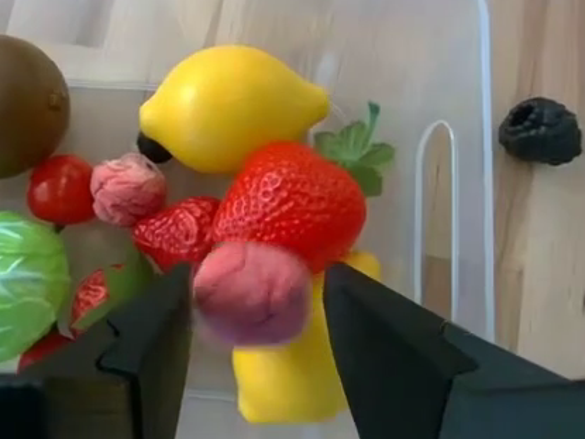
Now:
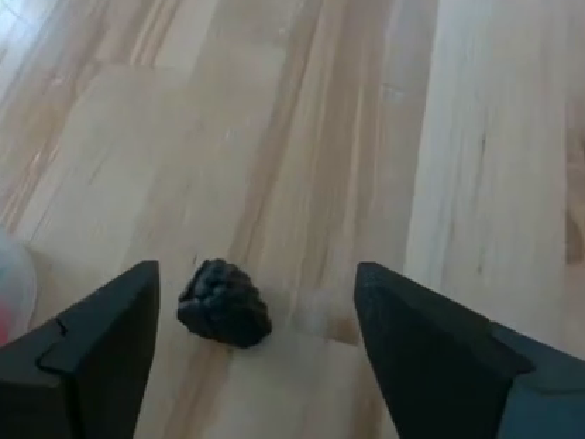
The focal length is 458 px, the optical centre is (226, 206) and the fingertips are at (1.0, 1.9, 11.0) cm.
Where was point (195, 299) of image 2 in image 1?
[542, 128]
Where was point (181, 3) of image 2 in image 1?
out of view
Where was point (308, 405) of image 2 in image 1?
out of view
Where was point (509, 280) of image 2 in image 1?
out of view
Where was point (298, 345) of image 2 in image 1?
[584, 162]
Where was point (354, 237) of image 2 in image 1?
out of view
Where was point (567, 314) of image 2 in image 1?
out of view
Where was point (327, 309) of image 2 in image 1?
out of view
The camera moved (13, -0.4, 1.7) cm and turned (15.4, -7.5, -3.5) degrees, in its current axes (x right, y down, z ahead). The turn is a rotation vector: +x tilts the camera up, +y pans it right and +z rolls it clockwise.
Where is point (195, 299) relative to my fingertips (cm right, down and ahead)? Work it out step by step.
Match in image 1: (542, 128)
Lens distortion: small
With the camera's turn undone = (542, 128) rotated by (-15.4, 7.5, 3.5) degrees = (639, 274)
Disparity in x = 639 − 195 = 444 px
Pixels from centre = 639 − 226 = 413 px
Depth = (focal length × move right − pixels from centre × move ahead) / disparity = (458 × 13 − 413 × 1.7) / 444 = (5954 − 702.1) / 444 = 5251.9 / 444 = 11.8 cm
Right of the camera = (x − centre x) × depth / focal length = (195 − 226) × 11.8 / 458 = -0.8 cm
Down from the camera = (y − centre y) × depth / focal length = (299 − 206) × 11.8 / 458 = 2.4 cm
Offset = (right, down, depth) − fingertips = (-0.8, 2.4, 11.8) − (1.0, 1.9, 11.0) = (-1.8, 0.5, 0.8) cm
Between the fingers? maybe
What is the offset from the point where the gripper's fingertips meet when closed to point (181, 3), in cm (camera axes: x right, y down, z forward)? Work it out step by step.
Match in image 1: out of view, so can't triangulate
Depth ≈ 18.3 cm
Right of the camera = (x − centre x) × depth / focal length = (181 − 226) × 18.3 / 458 = -1.8 cm
Down from the camera = (y − centre y) × depth / focal length = (3 − 206) × 18.3 / 458 = -8.1 cm
Offset = (right, down, depth) − fingertips = (-1.8, -8.1, 18.3) − (1.0, 1.9, 11.0) = (-2.8, -10.0, 7.3) cm
Between the fingers? no
